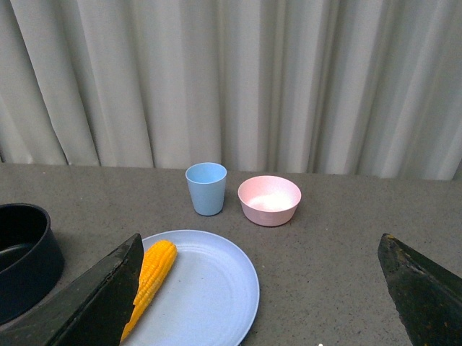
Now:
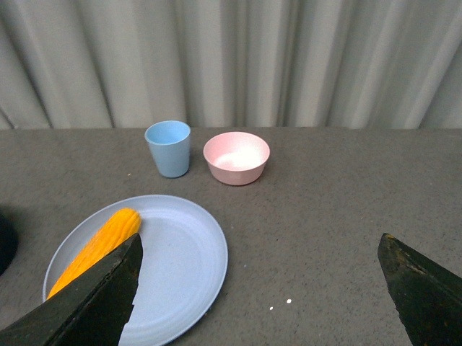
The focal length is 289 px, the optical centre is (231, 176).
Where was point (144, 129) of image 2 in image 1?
[182, 170]
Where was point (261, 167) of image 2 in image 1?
[292, 210]
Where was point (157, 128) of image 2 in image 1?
[197, 169]
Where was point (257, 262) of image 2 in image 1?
[287, 302]
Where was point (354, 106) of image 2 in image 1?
[384, 156]
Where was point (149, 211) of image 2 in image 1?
[184, 245]
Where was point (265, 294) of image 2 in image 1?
[295, 336]
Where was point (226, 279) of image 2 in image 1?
[256, 317]
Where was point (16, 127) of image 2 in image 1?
[71, 163]
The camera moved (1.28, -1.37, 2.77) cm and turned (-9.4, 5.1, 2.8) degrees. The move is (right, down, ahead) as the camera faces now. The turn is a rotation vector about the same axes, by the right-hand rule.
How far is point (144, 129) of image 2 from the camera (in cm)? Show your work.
In image 1: (182, 170)
Lens distortion: small
Without the rotation = (182, 170) rotated by (9.4, -5.1, -2.8) degrees = (153, 125)
Disparity in x = 153 - 144 = 9 px, too small to triangulate
Depth by eye ≈ 65.3 cm
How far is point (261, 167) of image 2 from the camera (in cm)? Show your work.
In image 1: (292, 210)
Lens distortion: small
Without the rotation = (292, 210) rotated by (9.4, -5.1, -2.8) degrees = (266, 160)
Disparity in y = 160 - 167 = -7 px, too small to triangulate
Depth by eye ≈ 49.3 cm
